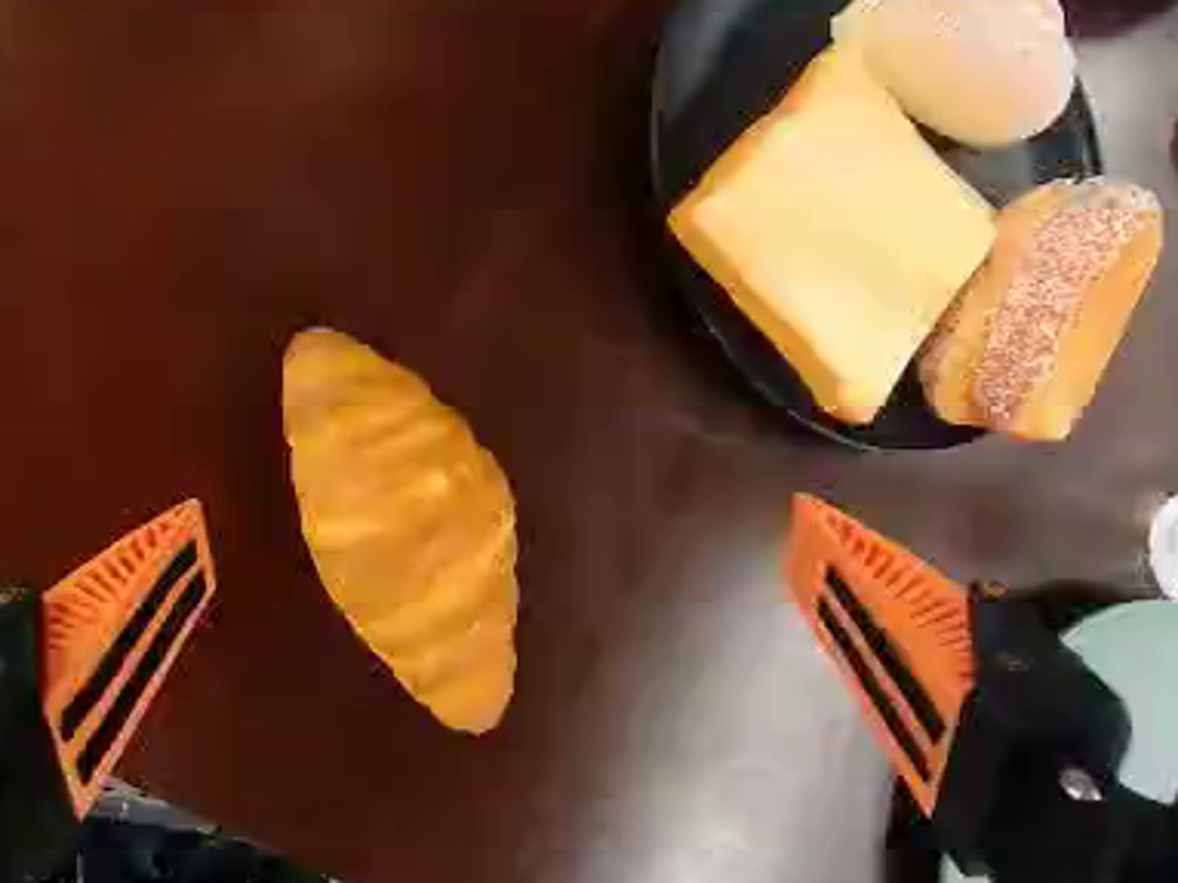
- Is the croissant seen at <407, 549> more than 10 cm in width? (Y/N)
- N.
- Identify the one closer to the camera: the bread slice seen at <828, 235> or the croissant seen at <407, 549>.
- The croissant.
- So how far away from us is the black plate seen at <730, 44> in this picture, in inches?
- ~12.4 in.
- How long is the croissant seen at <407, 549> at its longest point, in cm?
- ~12.3 cm.
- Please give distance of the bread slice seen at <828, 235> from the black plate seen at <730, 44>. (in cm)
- ~9.6 cm.
